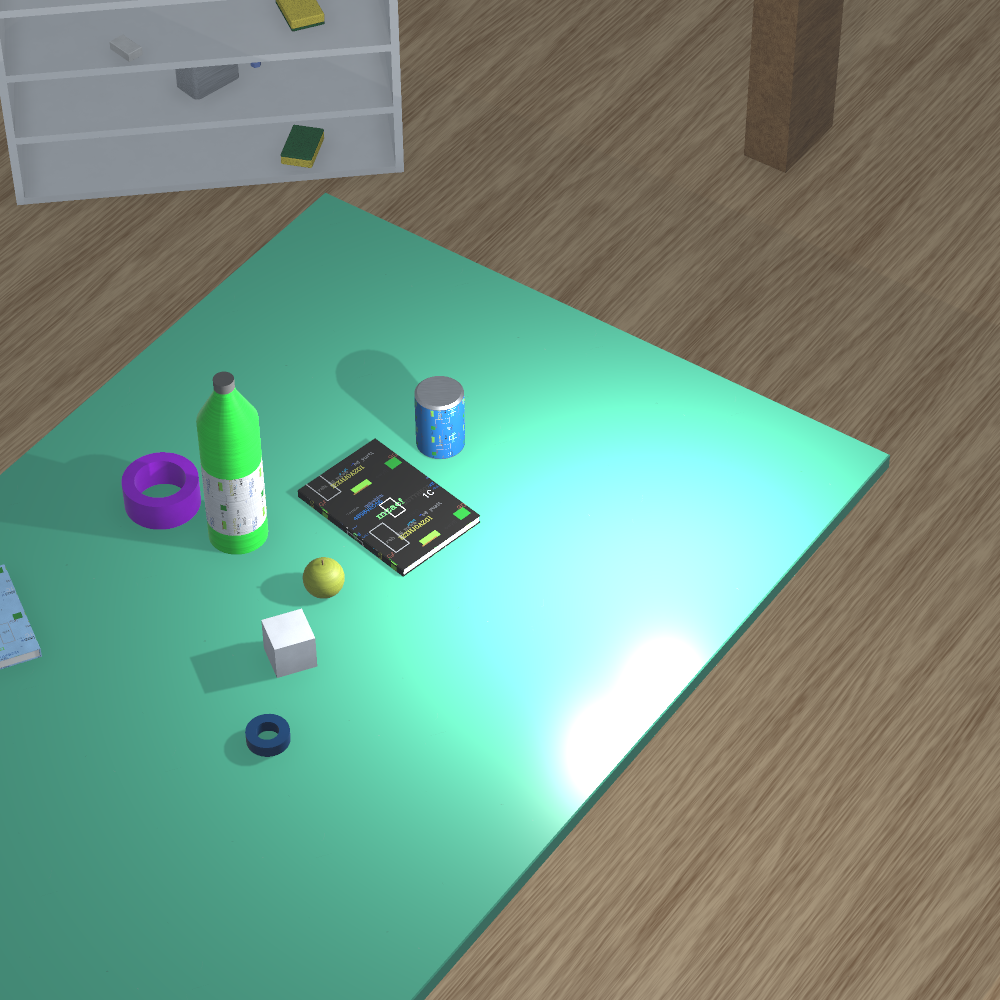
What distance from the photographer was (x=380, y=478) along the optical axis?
15.034 feet

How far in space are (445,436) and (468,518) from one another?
0.144m

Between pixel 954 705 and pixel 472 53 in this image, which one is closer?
pixel 954 705

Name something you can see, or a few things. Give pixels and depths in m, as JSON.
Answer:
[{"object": "book", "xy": [389, 507], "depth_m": 4.540}, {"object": "bottle", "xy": [232, 469], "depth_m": 4.370}]

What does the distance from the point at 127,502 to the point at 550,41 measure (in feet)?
7.852

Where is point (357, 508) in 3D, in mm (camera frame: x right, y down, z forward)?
(-210, 13, 4539)

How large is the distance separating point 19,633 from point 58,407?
151.0 cm

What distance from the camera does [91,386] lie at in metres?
5.864

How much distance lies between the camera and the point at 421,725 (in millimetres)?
4265

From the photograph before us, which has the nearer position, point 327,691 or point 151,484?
point 327,691

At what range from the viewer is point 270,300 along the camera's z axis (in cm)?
488.2

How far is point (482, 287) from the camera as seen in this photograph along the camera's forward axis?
490.0 cm

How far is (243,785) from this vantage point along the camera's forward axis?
4193 mm

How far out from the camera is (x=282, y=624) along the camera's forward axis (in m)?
4.318

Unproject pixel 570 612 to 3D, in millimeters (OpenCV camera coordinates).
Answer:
(101, 161, 4411)

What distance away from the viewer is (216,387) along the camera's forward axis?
4299mm

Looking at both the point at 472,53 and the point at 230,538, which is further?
the point at 472,53

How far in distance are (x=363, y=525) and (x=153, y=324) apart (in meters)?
1.590
